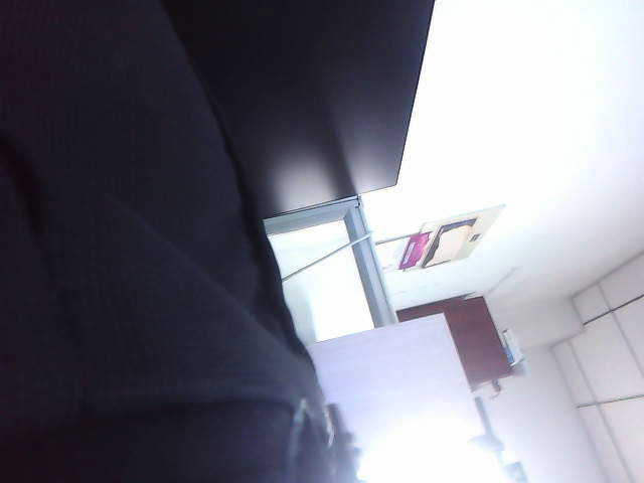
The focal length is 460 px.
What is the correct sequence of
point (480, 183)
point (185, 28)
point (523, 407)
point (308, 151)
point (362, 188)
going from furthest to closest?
point (523, 407), point (480, 183), point (362, 188), point (308, 151), point (185, 28)

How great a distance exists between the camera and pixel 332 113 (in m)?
0.577

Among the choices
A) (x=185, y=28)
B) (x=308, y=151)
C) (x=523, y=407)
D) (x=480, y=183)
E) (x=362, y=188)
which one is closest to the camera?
(x=185, y=28)

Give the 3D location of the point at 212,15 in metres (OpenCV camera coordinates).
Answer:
(-0.107, -0.206, 0.416)

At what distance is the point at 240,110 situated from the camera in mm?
535

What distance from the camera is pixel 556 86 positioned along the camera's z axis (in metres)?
0.844

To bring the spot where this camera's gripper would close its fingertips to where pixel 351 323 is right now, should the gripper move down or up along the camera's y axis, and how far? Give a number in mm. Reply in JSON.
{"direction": "down", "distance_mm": 112}

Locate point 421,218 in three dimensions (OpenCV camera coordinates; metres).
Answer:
(0.250, -0.066, 1.258)

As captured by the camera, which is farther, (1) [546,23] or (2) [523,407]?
(2) [523,407]

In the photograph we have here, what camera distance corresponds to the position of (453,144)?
0.946m

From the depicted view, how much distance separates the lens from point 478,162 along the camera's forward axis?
1.041 meters

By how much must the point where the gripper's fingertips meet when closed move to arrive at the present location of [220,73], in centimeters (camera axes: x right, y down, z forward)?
(-10.5, -21.4, 38.4)

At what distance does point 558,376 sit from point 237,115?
3.034 meters

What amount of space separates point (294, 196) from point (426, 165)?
0.384 meters

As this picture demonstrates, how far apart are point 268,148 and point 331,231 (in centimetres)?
34.3

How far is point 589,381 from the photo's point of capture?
2.947 m

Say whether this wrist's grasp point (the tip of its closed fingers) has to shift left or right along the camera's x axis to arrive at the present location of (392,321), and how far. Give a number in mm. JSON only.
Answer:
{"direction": "right", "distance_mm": 119}

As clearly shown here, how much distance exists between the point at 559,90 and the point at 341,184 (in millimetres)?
468

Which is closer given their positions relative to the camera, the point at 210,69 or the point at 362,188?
the point at 210,69

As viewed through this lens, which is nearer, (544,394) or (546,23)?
(546,23)

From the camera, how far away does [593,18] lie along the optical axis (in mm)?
700

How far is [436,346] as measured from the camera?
73.6 cm

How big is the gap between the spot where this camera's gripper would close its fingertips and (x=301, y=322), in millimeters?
766

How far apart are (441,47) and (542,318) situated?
2.645m

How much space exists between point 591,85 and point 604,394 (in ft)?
8.579

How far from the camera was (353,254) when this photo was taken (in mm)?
902

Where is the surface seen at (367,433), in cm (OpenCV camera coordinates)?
(5.6, 28.5, 68.6)
